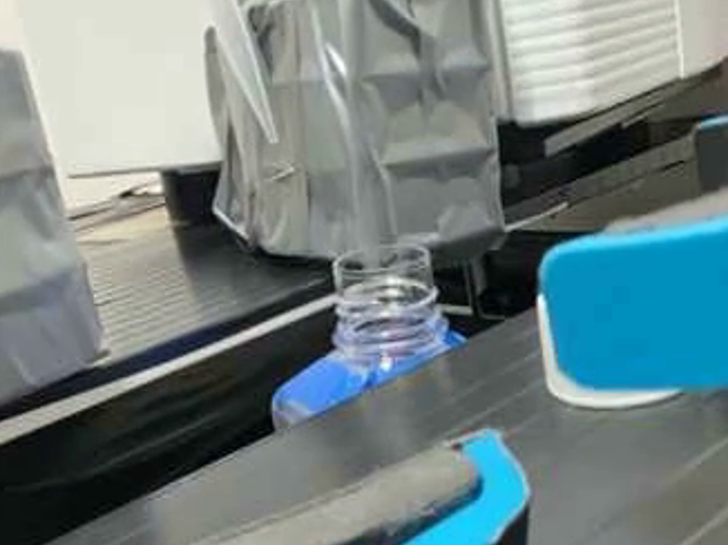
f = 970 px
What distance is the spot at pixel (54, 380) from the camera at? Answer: about 34.8 cm
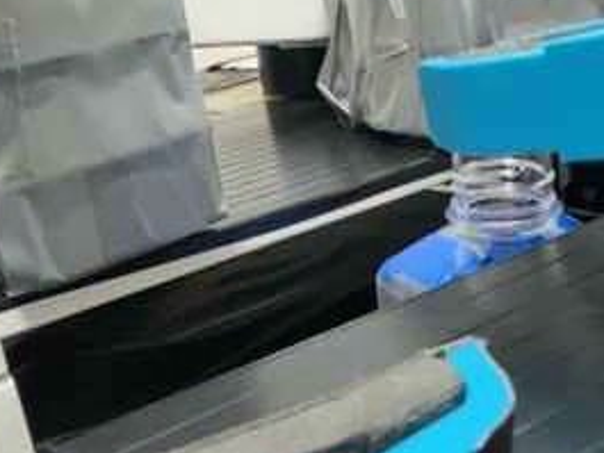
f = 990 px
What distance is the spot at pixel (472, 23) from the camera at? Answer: about 42.2 cm
